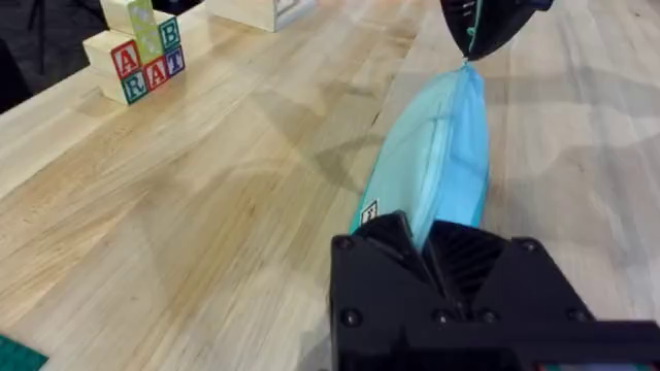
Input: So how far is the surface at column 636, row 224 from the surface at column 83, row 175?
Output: It's about 47.1 centimetres.
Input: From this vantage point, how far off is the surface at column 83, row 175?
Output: Its depth is about 30.3 centimetres.
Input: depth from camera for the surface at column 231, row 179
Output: Roughly 31.5 centimetres.
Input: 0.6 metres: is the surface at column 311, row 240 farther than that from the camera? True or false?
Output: false
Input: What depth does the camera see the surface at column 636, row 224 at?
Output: Maybe 32.8 centimetres.
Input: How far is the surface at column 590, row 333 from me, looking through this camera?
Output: About 9.0 centimetres.
